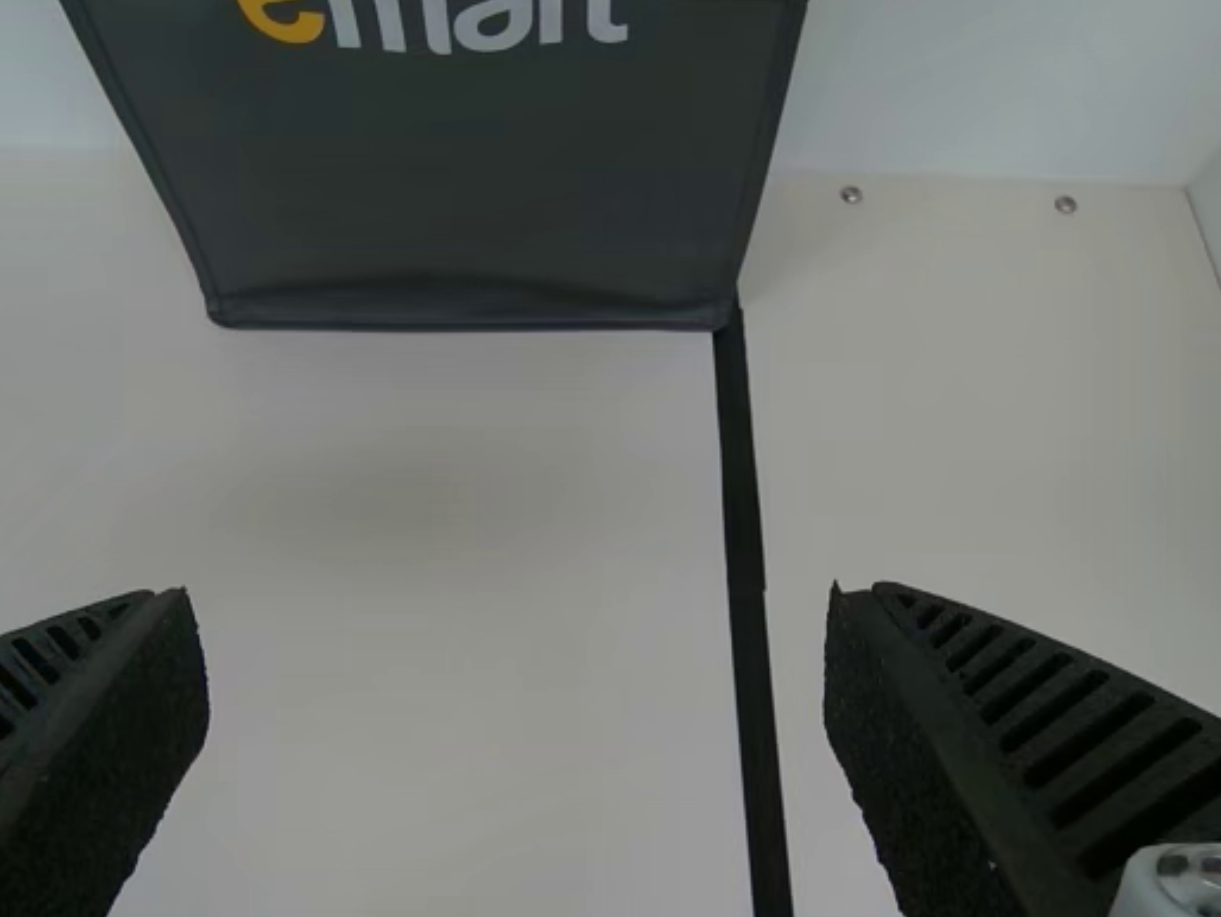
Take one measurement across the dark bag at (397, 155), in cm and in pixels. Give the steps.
Actual size ~ 28.8 cm
Edges: (141, 155), (768, 155)
Size in the image = 768 - 141 = 627 px
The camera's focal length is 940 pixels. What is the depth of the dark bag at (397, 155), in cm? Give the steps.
Distance = focal length * actual size / size in the image = 940 * 28.8 / 627 = 43.2 cm
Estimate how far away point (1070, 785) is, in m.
0.078
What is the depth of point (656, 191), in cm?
44.3
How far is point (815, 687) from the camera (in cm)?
44.8
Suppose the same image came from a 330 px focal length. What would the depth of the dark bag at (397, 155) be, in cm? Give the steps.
Distance = focal length * actual size / size in the image = 330 * 28.8 / 627 = 15.2 cm
